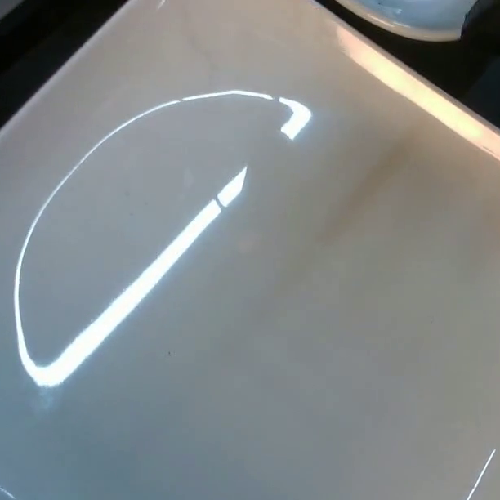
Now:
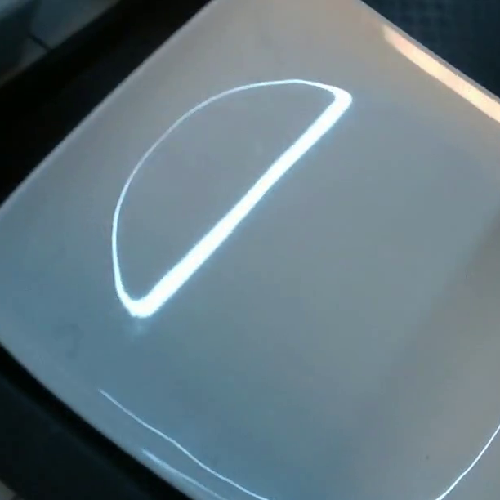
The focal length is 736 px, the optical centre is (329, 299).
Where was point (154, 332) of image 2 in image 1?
[63, 403]
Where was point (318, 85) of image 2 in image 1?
[260, 96]
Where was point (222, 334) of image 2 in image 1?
[144, 404]
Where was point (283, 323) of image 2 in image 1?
[217, 387]
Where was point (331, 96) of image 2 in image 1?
[277, 109]
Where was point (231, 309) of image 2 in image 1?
[155, 373]
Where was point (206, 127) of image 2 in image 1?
[126, 156]
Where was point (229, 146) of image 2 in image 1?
[153, 177]
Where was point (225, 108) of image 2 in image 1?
[149, 131]
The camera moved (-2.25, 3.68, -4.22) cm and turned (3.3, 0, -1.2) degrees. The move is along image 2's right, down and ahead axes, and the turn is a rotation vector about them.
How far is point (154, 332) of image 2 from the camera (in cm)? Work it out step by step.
In image 1: (63, 403)
Lens distortion: small
Corrected for the turn = (63, 403) rotated by (-3.3, 0, 1.2) degrees = (58, 441)
Disparity in y = 441 − 332 = 109 px
Pixels from centre = 441 − 299 = 142 px
Depth = (focal length × move down − pixels from centre × move ahead) / disparity = (736 × 3.68 − 142 × (-4.22)) / 109 = (2708.48 − (-599.24)) / 109 = 3307.72 / 109 = 30.3 cm
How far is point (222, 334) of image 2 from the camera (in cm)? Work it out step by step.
In image 1: (144, 404)
Lens distortion: small
Corrected for the turn = (144, 404) rotated by (-3.3, 0, 1.2) degrees = (140, 444)
Disparity in y = 444 − 334 = 110 px
Pixels from centre = 444 − 299 = 145 px
Depth = (focal length × move down − pixels from centre × move ahead) / disparity = (736 × 3.68 − 145 × (-4.22)) / 110 = (2708.48 − (-611.9)) / 110 = 3320.38 / 110 = 30.2 cm
